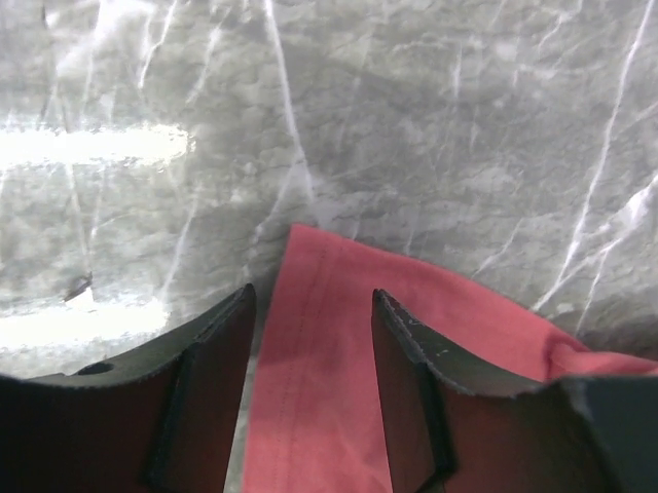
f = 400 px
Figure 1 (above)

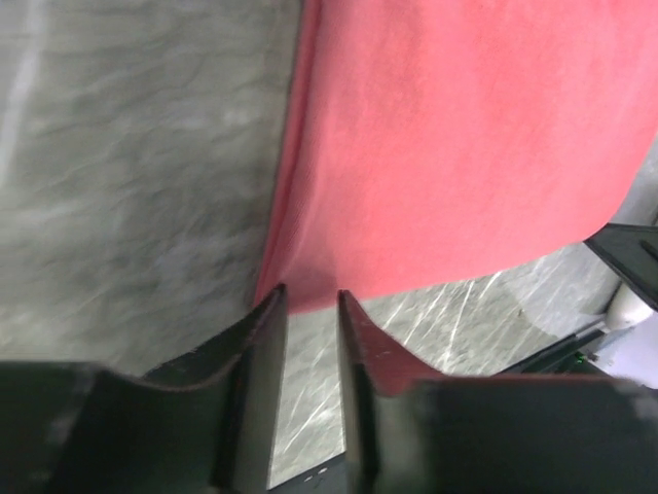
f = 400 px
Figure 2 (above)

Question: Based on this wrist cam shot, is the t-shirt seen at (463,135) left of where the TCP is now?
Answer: nope

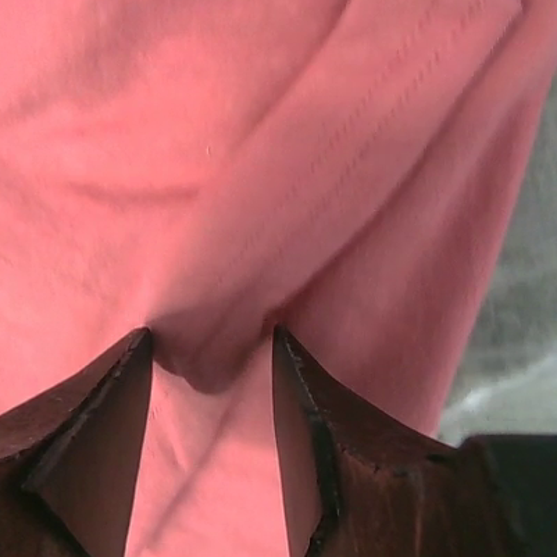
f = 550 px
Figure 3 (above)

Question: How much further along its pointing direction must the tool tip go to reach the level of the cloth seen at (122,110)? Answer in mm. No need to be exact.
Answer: 30

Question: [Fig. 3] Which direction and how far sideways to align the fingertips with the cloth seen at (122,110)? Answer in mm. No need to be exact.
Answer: 20 to the left

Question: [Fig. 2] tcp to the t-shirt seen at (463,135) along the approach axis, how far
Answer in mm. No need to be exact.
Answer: 51

